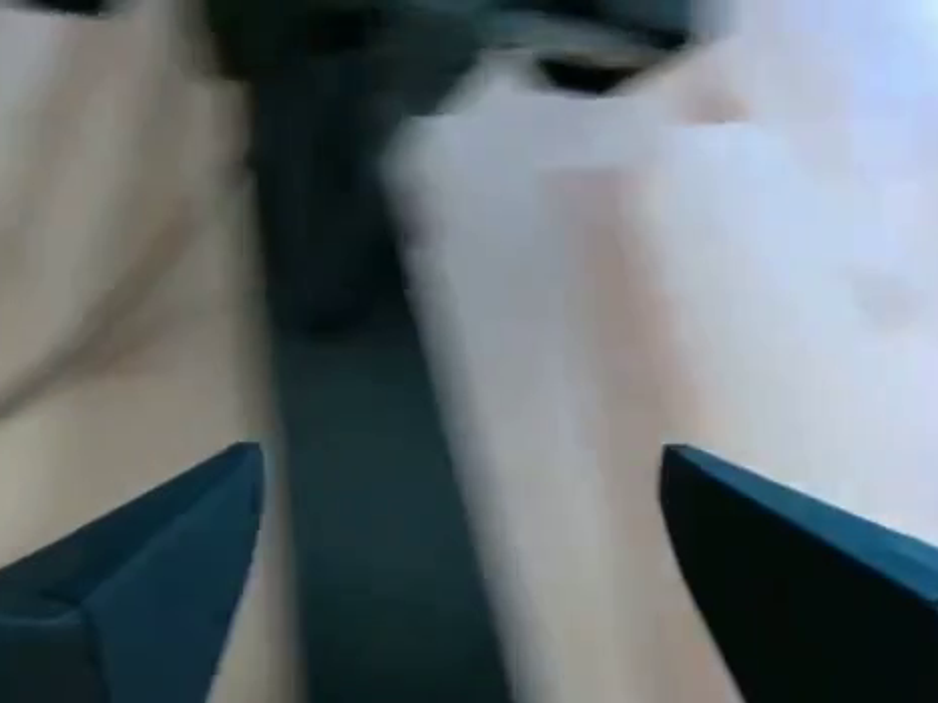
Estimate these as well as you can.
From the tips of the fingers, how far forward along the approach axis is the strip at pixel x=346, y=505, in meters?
0.077
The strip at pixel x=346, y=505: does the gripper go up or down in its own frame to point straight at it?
down
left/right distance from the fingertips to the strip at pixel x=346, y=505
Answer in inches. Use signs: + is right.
-1.1
